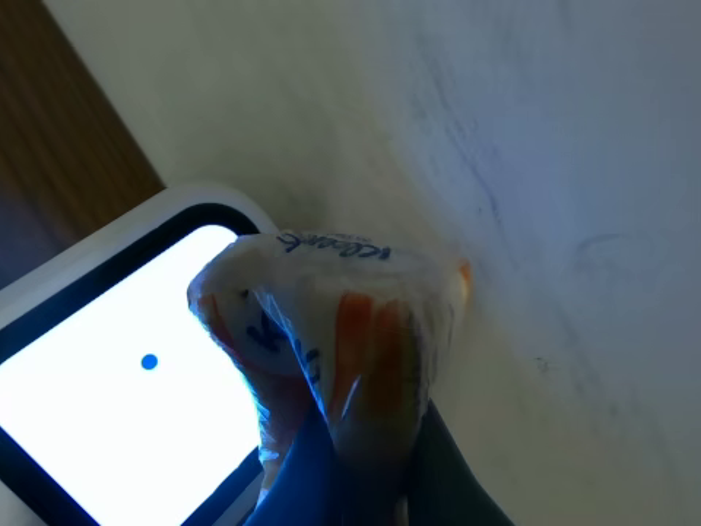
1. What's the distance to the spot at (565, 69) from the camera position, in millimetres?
125
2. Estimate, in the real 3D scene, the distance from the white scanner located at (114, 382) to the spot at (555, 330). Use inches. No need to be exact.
5
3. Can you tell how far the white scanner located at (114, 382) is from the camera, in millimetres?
120
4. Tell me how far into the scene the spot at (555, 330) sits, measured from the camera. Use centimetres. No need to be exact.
16
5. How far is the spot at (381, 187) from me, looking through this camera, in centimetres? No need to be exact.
17
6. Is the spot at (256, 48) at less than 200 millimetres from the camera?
yes
